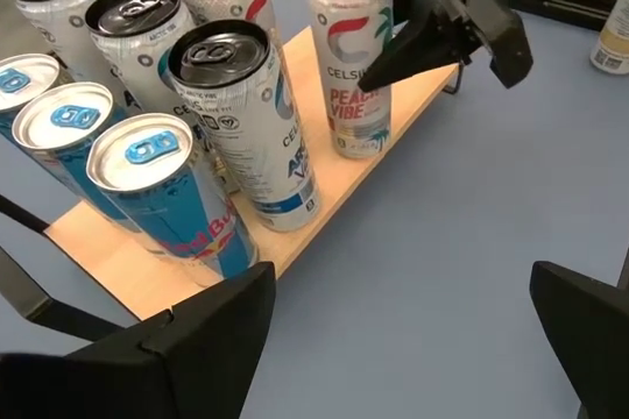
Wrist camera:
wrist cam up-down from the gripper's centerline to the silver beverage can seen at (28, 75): 6 cm up
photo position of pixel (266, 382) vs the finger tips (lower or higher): lower
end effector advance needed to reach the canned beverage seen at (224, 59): 10 cm
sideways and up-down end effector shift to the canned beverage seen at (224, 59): 8 cm left and 6 cm up
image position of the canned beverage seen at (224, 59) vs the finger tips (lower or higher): higher
